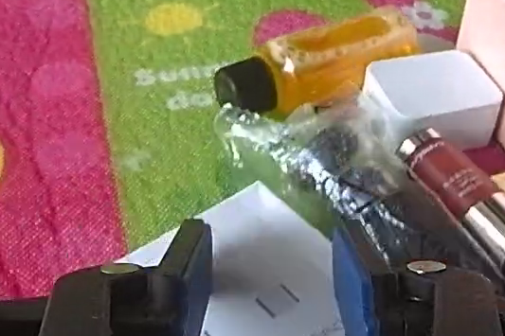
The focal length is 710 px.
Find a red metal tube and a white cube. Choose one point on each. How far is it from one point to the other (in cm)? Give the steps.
Red metal tube: pixel (475, 199), depth ≈ 19.8 cm
White cube: pixel (437, 95), depth ≈ 24.1 cm
Offset in the image plane ≈ 2.9 cm
Depth offset = 24.1 − 19.8 = 4.3 cm
Straight-line distance = √(offset in the image plane² + depth offset²) = √(2.9² + 4.3²) = 5.2 cm
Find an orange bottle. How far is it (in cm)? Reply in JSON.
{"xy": [323, 61], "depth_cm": 24.9}
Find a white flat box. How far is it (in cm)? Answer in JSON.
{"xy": [266, 322], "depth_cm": 15.9}
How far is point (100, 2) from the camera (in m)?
0.316
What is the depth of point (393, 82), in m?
0.246
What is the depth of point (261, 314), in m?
0.161
